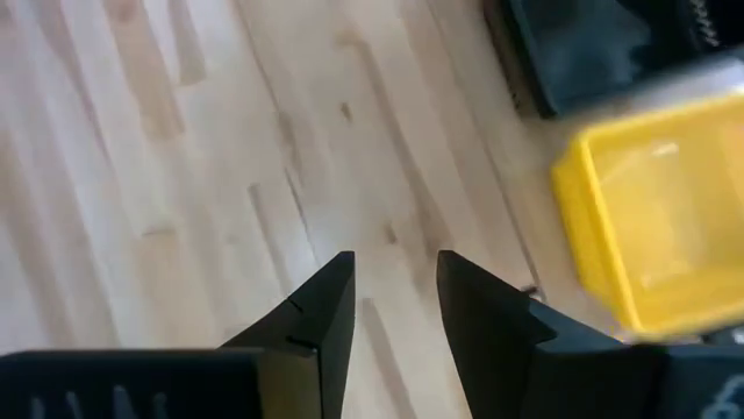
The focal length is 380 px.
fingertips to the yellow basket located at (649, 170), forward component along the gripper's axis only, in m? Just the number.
0.306
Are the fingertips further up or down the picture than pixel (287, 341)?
up
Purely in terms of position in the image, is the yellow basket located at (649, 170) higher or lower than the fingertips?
higher
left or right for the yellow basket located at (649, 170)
right
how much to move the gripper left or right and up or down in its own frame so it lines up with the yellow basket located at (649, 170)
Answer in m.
right: 0.296; down: 0.049
